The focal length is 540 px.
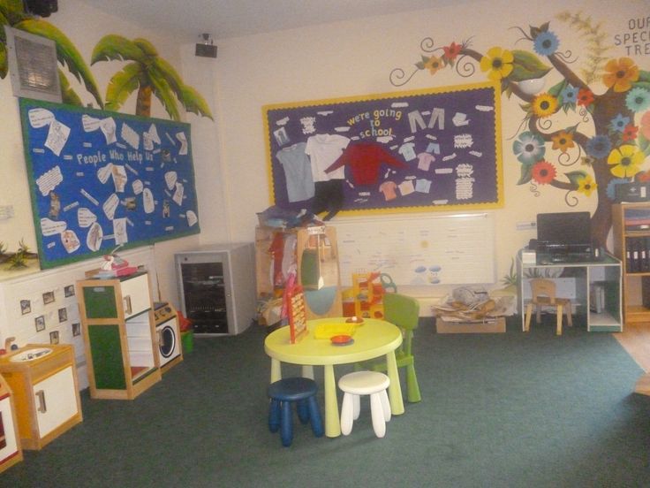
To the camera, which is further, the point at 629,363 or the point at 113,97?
the point at 113,97

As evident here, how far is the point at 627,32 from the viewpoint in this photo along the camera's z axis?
16.1 ft

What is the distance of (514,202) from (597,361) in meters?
1.79

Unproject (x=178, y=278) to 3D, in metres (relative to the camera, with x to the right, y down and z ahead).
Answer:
(-1.45, 0.35, 5.40)

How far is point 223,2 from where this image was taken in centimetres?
466

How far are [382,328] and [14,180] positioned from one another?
2.63 metres

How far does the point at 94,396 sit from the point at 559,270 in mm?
4226

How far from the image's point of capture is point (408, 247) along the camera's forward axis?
5.50 meters

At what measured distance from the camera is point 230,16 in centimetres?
503

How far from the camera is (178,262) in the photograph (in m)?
5.37

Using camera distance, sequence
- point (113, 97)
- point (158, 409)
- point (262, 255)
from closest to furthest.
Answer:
point (158, 409), point (113, 97), point (262, 255)

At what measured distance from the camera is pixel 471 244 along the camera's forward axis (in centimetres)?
537

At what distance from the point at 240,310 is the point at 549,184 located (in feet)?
10.7

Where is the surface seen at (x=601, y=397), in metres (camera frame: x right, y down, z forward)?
(1.74, 0.96, 3.42)

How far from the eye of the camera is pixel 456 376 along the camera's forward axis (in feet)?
12.8

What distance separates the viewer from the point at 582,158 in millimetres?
5117

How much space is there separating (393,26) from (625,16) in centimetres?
209

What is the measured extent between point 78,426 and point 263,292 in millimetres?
2376

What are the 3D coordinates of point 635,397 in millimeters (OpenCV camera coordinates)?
(1932, 954, 3381)

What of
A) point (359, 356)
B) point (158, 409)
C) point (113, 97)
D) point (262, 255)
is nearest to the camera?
point (359, 356)

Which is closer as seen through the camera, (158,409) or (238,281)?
(158,409)

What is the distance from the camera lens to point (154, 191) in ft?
17.0

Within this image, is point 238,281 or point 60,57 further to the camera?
point 238,281
